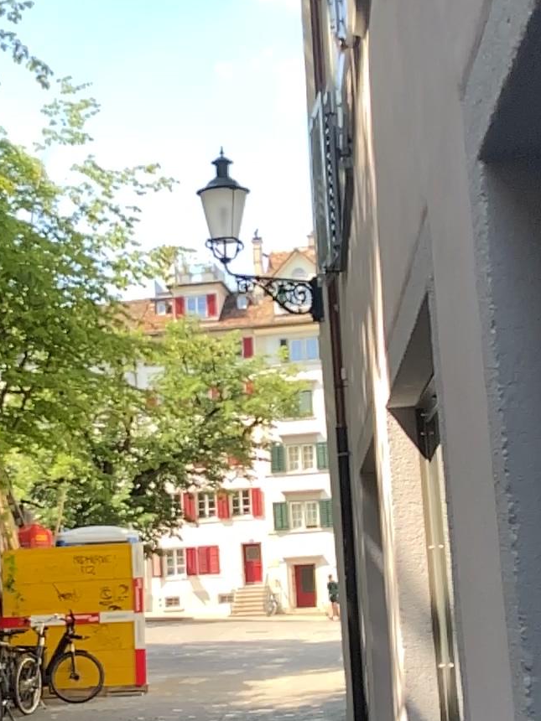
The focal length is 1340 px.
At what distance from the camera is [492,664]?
2.31 meters

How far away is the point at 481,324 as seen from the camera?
7.46ft

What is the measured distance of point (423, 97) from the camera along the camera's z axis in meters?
3.40

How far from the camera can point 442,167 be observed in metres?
3.27

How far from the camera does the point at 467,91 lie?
2.17m
